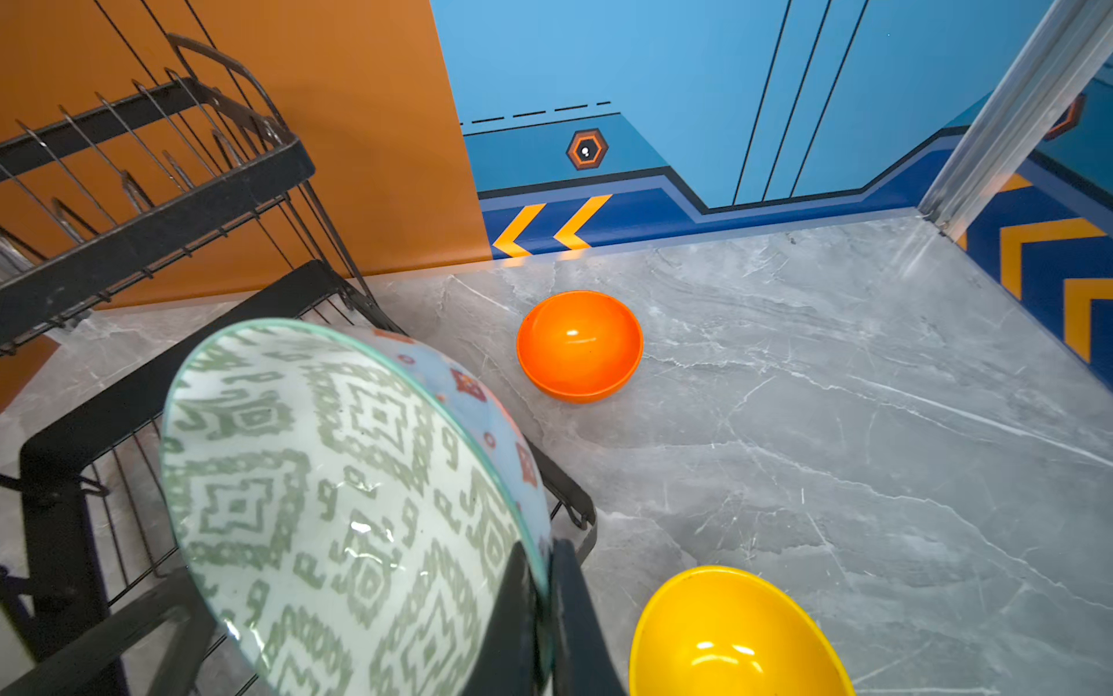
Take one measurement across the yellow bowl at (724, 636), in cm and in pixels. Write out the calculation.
True span ~ 9.9 cm
Opposite edges: (636, 631), (820, 631)
Apparent span = 820 - 636 = 184 px
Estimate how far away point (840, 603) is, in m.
0.265
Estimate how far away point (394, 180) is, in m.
0.457
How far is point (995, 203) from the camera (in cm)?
46.0
